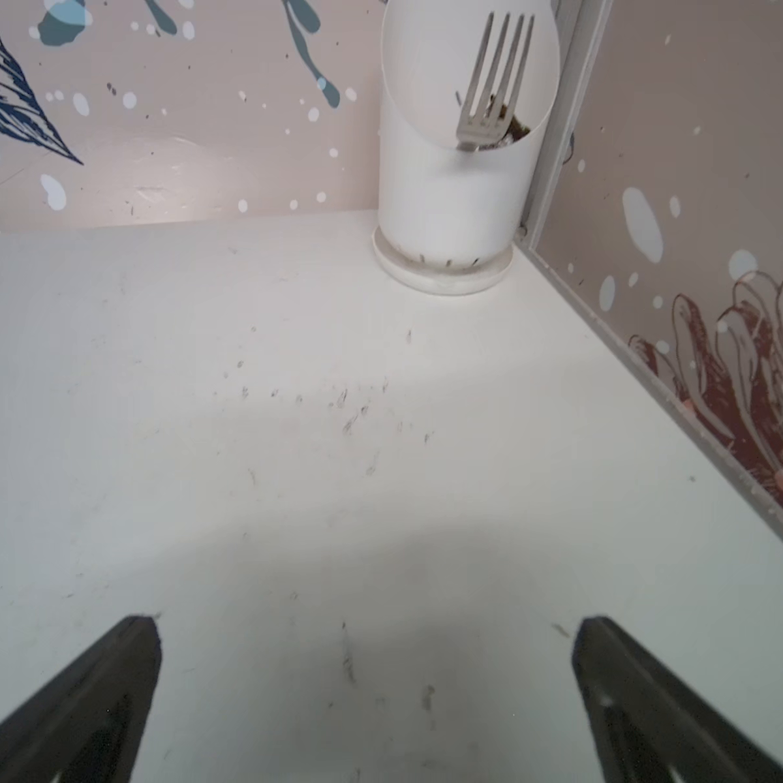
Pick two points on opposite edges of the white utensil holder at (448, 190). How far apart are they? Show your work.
Actual span ≈ 10.8 cm
Edge pixels: (379, 143), (540, 149)
Apparent span = sqrt((540 - 379)^2 + (149 - 143)^2) = 161 px
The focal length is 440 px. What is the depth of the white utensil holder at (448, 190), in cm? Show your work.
Distance from the camera = focal length * actual span / apparent span = 440 * 10.8 / 161 = 29.5 cm
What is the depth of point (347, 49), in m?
0.380
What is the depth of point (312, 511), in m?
0.216
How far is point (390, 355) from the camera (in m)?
0.299
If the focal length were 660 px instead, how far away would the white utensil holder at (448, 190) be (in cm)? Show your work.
Distance from the camera = focal length * actual span / apparent span = 660 * 10.8 / 161 = 44.3 cm
